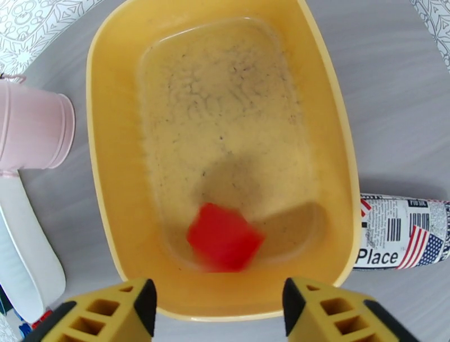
Query: Which way should the yellow tub near x=104, y=169 slide to reach the farther side edge of the photo, right or left?
Result: Right.
Query: Would the left arm have the shorter reach to the yellow tub near x=104, y=169, if arms stood at the photo's left and right edges?
Result: Yes.
